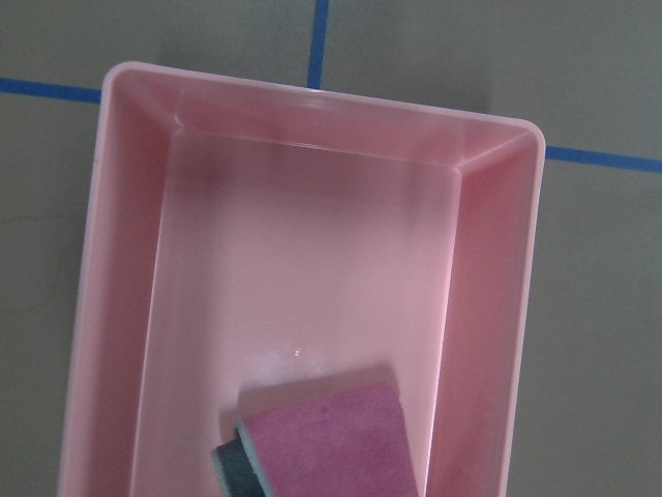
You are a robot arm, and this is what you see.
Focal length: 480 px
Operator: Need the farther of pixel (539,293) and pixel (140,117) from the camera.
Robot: Pixel (539,293)
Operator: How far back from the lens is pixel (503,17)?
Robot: 37.4 cm
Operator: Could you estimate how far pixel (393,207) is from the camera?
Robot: 36.6 cm
